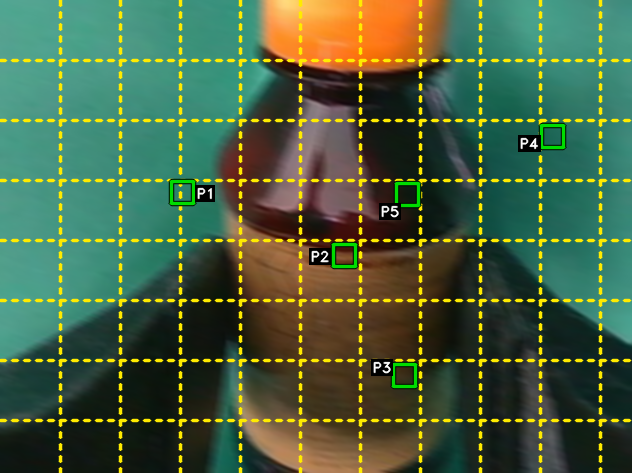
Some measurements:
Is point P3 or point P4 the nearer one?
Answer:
Point P3.
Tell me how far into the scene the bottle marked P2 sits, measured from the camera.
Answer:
Around 11.9 cm.
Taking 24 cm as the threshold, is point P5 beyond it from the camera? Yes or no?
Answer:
No.
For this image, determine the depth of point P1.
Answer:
Around 17.2 cm.
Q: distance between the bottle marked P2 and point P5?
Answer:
Around 1.3 cm.
